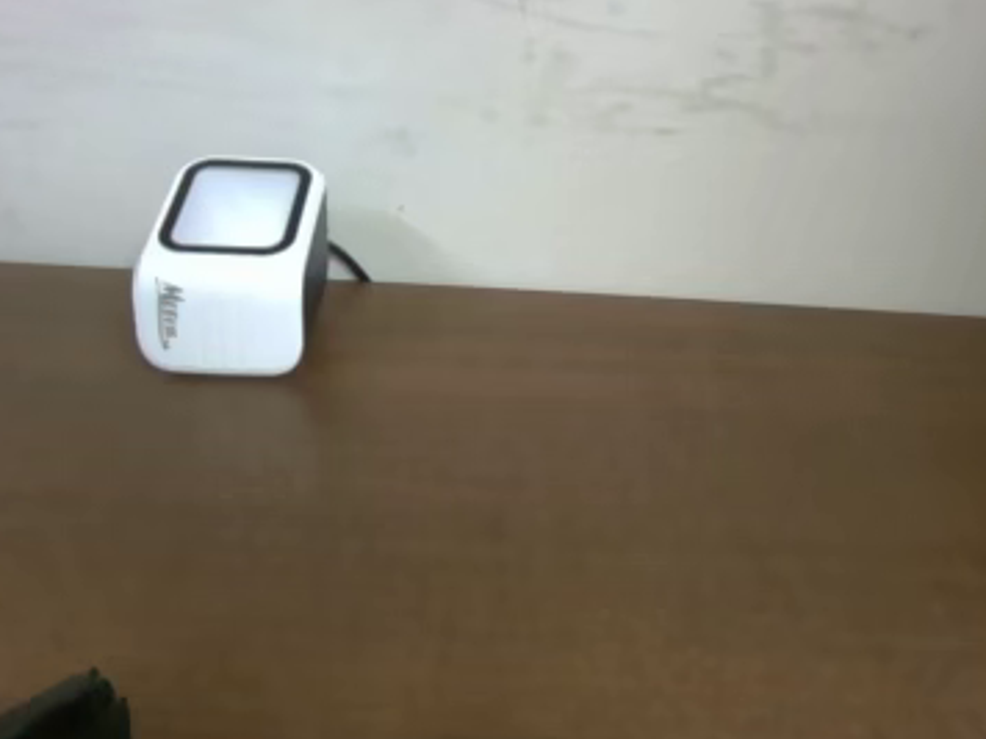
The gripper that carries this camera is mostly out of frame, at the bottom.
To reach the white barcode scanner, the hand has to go left.
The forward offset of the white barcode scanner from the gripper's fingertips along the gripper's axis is 39.0 cm.
